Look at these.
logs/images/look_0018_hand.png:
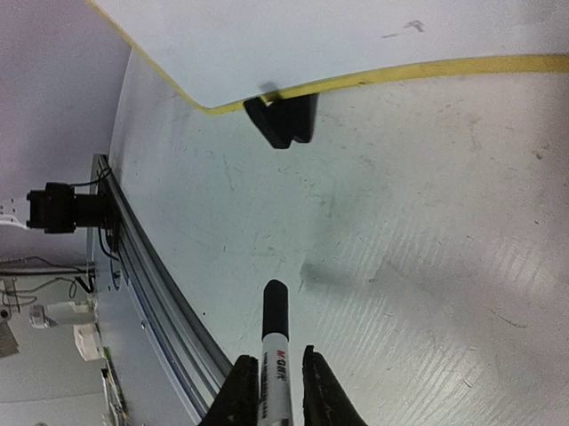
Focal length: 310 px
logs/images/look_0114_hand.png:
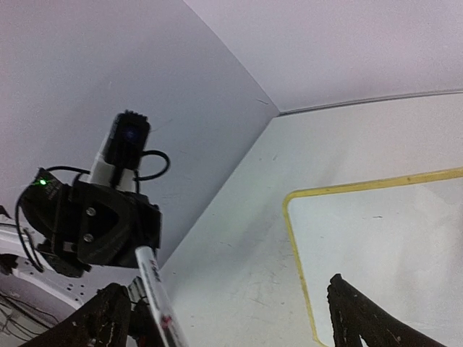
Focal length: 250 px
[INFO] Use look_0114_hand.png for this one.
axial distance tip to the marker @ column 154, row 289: 1.7 cm
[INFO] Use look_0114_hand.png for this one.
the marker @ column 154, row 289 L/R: Left
